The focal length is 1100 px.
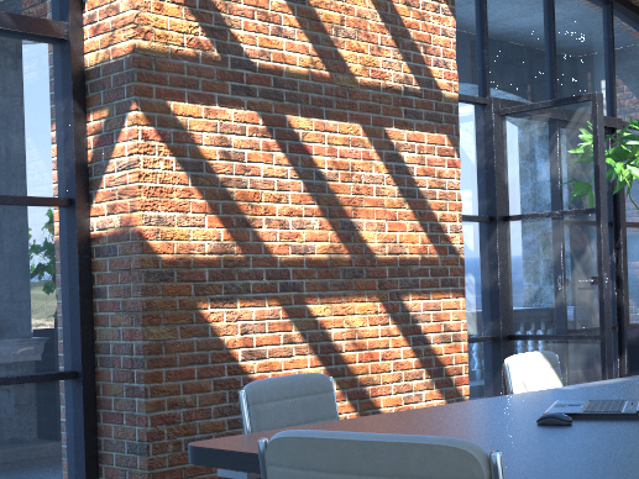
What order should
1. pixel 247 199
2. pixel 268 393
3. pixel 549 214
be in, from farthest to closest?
pixel 549 214
pixel 247 199
pixel 268 393

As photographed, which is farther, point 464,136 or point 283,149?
point 464,136

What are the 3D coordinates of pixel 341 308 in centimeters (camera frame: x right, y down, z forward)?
(12, 37, 591)

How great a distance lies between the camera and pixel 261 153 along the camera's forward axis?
5.56m

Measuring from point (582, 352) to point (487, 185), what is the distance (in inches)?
52.3

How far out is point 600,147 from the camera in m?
7.22

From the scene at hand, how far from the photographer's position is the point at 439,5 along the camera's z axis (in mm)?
6680

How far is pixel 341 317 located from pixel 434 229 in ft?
3.15

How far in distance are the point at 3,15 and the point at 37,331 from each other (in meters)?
1.47

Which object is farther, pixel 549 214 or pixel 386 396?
pixel 549 214

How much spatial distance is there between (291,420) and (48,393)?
6.06ft

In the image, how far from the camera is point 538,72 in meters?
8.27

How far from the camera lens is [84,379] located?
5181 mm

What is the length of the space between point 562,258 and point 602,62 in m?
2.26

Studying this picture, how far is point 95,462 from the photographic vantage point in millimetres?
5196

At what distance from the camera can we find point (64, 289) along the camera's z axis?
5239 millimetres

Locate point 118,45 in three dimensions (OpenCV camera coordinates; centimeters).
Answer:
(-94, -90, 511)

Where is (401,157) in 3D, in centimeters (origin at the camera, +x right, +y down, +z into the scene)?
(47, -47, 634)

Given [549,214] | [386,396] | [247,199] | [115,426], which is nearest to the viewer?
[115,426]

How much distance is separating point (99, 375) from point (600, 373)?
353 centimetres

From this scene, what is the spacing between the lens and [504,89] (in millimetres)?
7953

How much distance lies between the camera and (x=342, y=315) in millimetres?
5914

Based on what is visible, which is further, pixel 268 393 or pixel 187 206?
pixel 187 206
